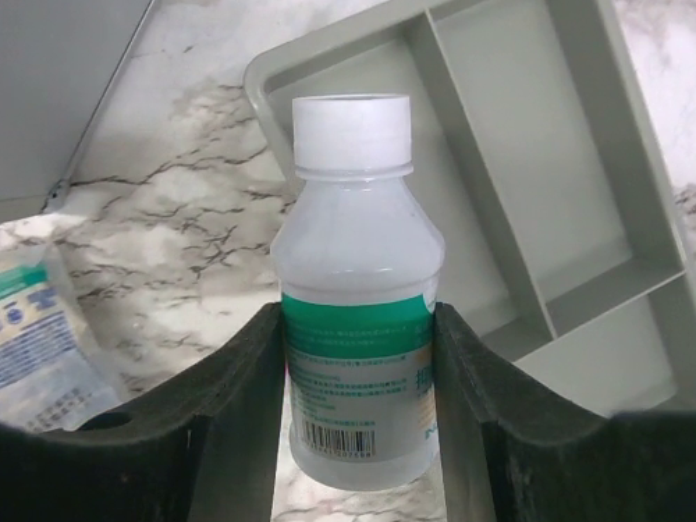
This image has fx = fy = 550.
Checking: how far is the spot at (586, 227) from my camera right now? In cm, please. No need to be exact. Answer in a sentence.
The camera is separated from the spot at (586, 227) by 25 centimeters.
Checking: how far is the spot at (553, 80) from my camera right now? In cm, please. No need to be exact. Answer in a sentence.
The camera is separated from the spot at (553, 80) by 24 centimeters.
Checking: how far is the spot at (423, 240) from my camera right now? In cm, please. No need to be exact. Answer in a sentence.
The camera is separated from the spot at (423, 240) by 13 centimeters.
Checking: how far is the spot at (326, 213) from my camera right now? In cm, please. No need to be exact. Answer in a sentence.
The camera is separated from the spot at (326, 213) by 13 centimeters.
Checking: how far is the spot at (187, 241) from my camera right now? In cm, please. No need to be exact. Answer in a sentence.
The camera is separated from the spot at (187, 241) by 23 centimeters.
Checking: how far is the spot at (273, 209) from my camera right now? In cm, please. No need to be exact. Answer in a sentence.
The camera is separated from the spot at (273, 209) by 23 centimeters.
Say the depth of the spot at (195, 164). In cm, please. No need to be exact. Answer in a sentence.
The distance between the camera and the spot at (195, 164) comes out to 22 centimeters.
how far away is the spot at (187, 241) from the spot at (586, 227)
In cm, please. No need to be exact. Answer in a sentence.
A string stretched from the spot at (586, 227) to the spot at (187, 241) would measure 18 centimeters.
